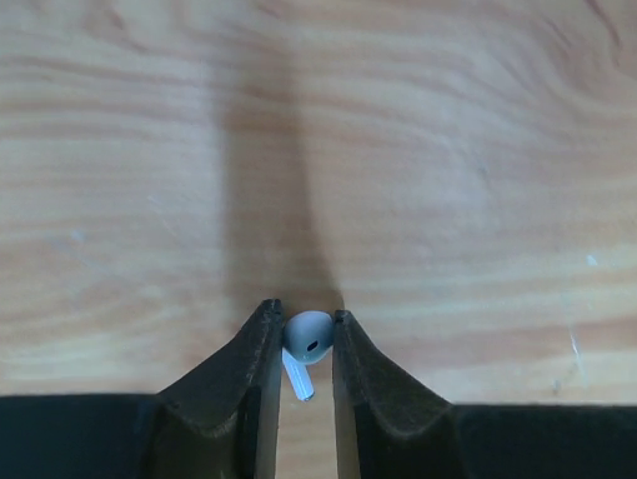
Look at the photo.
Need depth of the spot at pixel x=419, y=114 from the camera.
Close to 0.126 m.

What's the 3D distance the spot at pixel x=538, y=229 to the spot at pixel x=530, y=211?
It comes to 0.007 m.

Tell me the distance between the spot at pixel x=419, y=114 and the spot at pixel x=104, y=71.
Looks like 0.079 m.

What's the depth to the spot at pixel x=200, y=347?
It's about 0.156 m away.

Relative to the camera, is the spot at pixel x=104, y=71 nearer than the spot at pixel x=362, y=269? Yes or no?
Yes.

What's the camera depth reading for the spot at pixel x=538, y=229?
0.142 m.

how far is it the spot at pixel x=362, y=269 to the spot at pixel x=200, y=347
Close to 0.058 m.

